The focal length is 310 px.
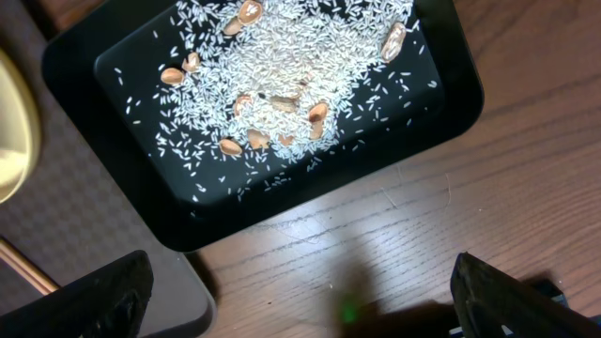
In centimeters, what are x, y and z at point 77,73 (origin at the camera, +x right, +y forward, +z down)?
(-17.4, 23.8, -7.4)

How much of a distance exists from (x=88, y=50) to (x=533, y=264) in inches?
16.67

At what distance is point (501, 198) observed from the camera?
260 mm

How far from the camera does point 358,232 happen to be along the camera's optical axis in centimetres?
28.3

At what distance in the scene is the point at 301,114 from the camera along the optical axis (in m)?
0.244

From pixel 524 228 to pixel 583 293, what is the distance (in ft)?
0.309

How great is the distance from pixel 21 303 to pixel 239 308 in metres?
0.257

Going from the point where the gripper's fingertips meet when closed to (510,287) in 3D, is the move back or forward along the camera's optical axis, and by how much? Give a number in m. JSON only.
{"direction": "back", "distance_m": 0.024}

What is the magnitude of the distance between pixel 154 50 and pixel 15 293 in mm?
329

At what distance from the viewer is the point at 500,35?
21.9 cm

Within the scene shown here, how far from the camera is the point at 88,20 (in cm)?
20.6

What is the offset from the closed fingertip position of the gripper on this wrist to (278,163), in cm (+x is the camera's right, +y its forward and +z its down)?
(-1.6, 17.0, -3.8)

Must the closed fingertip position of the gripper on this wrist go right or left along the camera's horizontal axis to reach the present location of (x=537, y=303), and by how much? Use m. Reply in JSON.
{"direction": "right", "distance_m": 0.052}

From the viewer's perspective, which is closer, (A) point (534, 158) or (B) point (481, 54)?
(B) point (481, 54)

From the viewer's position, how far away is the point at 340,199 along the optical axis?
0.898ft

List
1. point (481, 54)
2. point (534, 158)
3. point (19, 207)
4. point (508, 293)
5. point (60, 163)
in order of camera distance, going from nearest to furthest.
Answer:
point (508, 293) → point (481, 54) → point (534, 158) → point (60, 163) → point (19, 207)

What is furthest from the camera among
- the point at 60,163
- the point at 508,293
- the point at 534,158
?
the point at 60,163

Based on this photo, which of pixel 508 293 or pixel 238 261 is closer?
pixel 508 293

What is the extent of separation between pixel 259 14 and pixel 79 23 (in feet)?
0.401

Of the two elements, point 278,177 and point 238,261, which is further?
point 238,261

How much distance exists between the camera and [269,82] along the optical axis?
0.237 metres

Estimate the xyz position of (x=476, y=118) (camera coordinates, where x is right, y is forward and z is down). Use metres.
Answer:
(0.117, 0.198, -0.032)

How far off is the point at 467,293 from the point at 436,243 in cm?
21.5

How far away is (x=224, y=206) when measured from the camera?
0.927 ft

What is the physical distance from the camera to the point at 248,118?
9.87 inches

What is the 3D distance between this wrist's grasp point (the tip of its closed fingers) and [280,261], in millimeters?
215

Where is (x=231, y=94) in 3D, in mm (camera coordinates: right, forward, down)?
(-54, 247, -59)
